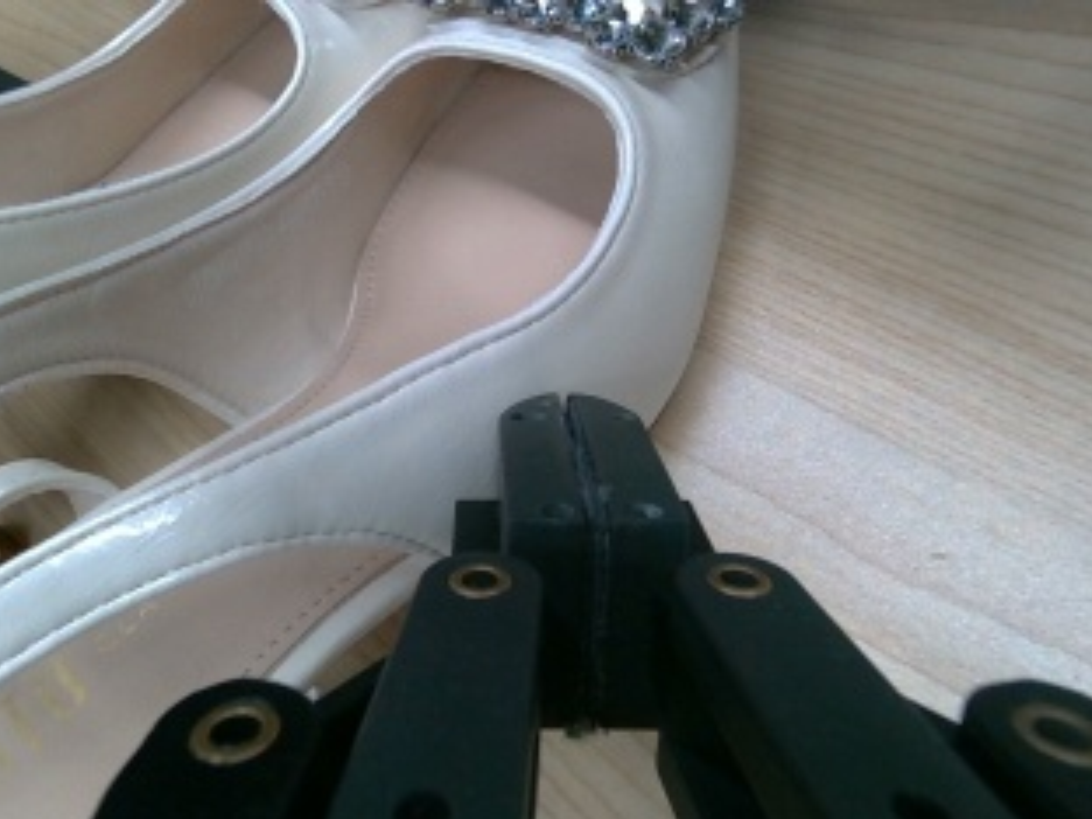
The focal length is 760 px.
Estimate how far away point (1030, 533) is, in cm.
11.5
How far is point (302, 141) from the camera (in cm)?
14.1
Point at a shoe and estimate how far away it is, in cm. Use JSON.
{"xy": [460, 267], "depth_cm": 16.6}
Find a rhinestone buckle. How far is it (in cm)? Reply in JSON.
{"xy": [624, 36], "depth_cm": 13.2}
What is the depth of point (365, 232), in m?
0.174
